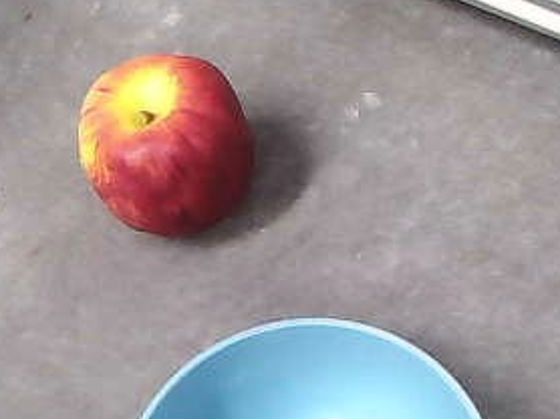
Find the true width of the apple @ 166,142. [centimeters] Roughly is fine.
Answer:
7 cm.
What's the distance from my viewpoint to the apple @ 166,142? [centimeters] Roughly is fine.
Answer:
36 cm.
